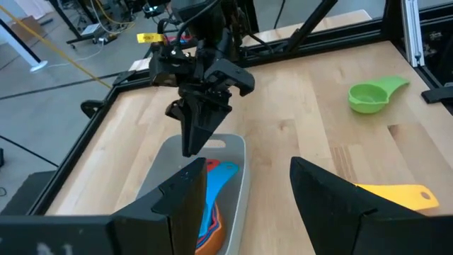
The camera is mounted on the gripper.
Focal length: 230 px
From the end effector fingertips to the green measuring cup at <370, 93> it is 37.7 cm.
